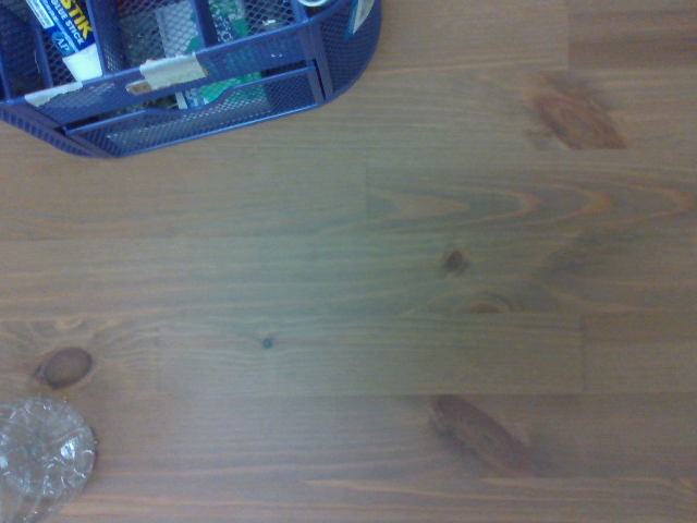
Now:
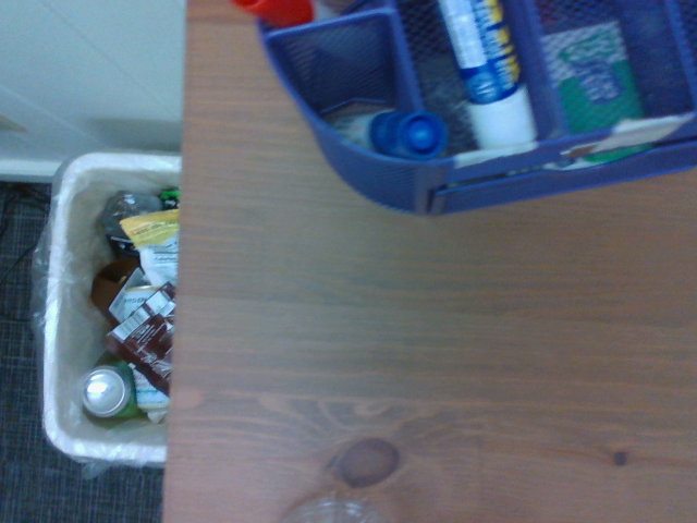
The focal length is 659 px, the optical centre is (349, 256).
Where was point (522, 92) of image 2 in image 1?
[95, 44]
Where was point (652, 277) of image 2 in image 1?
[291, 201]
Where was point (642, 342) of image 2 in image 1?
[284, 253]
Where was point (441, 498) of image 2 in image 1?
[128, 390]
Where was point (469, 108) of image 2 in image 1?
[64, 61]
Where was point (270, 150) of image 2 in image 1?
out of view
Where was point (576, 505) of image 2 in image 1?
[236, 385]
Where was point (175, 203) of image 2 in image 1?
hidden
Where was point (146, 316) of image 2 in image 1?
hidden
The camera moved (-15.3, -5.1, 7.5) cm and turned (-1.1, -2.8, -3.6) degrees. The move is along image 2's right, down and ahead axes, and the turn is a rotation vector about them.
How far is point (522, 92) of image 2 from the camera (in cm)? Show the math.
Match in image 1: (95, 44)
Lens distortion: small
Corrected for the turn = (95, 44) rotated by (1.1, 2.8, 3.6) degrees = (144, 19)
Parallax in x = 144 - 522 = -378 px
Pixels from centre = 144 - 349 = -205 px
Depth = (focal length * move right - pixels from centre * move ahead) / parallax = (659 * (-15.3) - (-205) * 7.5) / (-378) = (-10082.7 - (-1537.5)) / (-378) = -8545.2 / (-378) = 22.6 cm
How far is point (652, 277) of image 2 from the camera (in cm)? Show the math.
Match in image 1: (291, 201)
Lens distortion: small
Corrected for the turn = (291, 201) rotated by (1.1, 2.8, 3.6) degrees = (327, 186)
Parallax in x = 327 - 652 = -325 px
Pixels from centre = 327 - 349 = -22 px
Depth = (focal length * move right - pixels from centre * move ahead) / parallax = (659 * (-15.3) - (-22) * 7.5) / (-325) = (-10082.7 - (-165)) / (-325) = -9917.7 / (-325) = 30.5 cm
